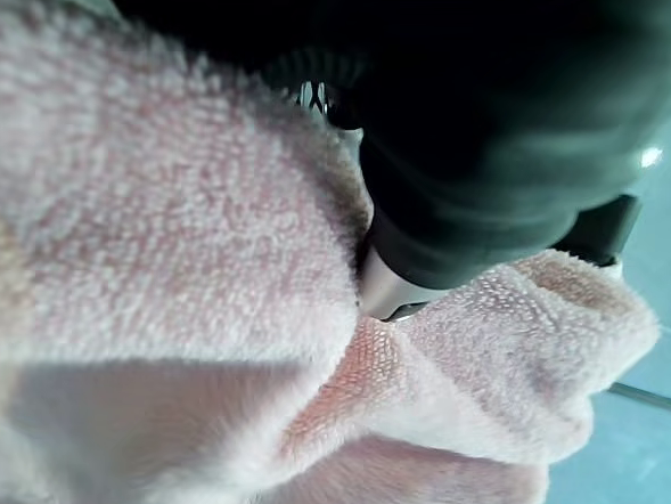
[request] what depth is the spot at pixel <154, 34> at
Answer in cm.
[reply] 6.9
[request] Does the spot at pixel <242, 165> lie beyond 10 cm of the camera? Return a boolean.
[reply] false
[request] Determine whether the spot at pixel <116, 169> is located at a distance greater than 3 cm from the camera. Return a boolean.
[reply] true
